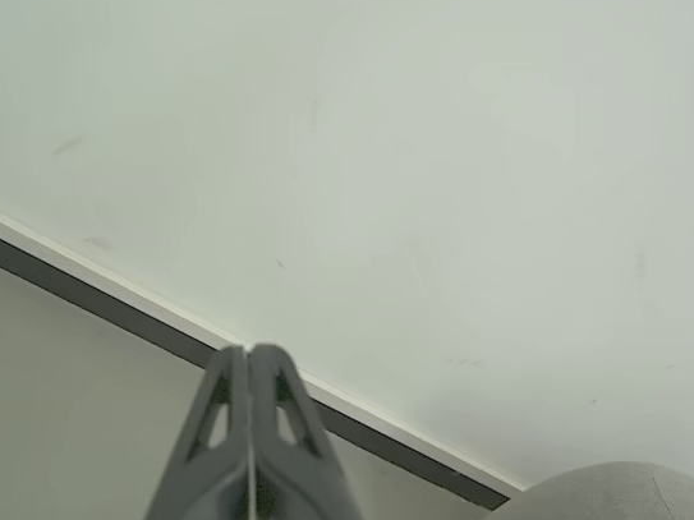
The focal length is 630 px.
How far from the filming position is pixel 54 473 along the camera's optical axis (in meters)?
0.567

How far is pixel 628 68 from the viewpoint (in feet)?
2.197

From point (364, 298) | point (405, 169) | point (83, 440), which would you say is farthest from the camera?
point (364, 298)

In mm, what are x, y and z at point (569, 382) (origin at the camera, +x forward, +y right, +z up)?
(883, 295, -167)

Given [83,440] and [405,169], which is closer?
[83,440]

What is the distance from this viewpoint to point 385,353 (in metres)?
0.835

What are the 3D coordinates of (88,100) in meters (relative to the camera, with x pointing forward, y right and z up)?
(0.629, -0.267, 0.168)

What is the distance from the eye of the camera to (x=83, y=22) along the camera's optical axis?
1.940 ft

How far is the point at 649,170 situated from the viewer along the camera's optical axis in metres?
0.729

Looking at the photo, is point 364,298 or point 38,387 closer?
point 38,387

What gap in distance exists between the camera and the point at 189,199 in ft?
2.288

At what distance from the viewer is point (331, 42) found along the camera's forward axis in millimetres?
628

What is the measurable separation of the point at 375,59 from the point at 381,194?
146 mm

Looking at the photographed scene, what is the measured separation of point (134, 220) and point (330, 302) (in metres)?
0.259

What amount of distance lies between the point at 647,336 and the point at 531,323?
0.490ft

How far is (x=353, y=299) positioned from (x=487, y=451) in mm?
347

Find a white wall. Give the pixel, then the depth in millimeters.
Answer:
(377,83), 652 millimeters

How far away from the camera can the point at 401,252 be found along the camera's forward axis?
757mm
